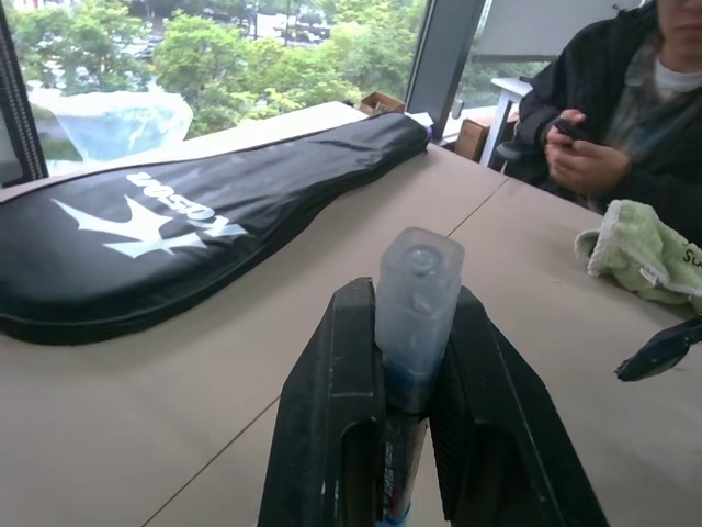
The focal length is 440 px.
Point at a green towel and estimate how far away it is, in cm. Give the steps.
Position in the image: (637, 249)
Opposite edges: (632, 290), (661, 222)
Size in pixels = √((661 - 632)² + (290 - 222)²) = 74 px
Actual size ≈ 8.8 cm
Distance from the camera = focal length · actual size / size in pixels = 440 · 8.8 / 74 = 52.3 cm
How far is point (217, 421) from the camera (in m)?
0.286
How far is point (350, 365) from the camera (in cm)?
6.4
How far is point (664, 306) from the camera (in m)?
0.528
